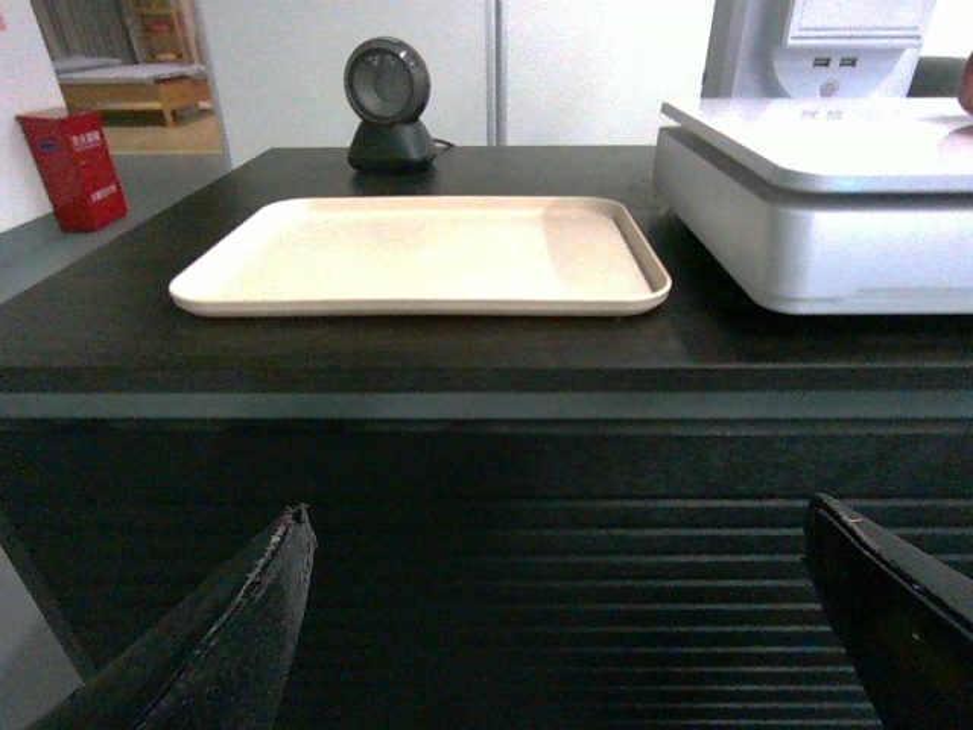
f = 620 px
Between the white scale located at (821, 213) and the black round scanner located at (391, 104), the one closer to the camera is the white scale.
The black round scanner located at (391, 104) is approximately 8.4 cm in width.
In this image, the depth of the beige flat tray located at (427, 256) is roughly 45.3 cm.
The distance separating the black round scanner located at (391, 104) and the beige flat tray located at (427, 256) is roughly 30.1 cm.
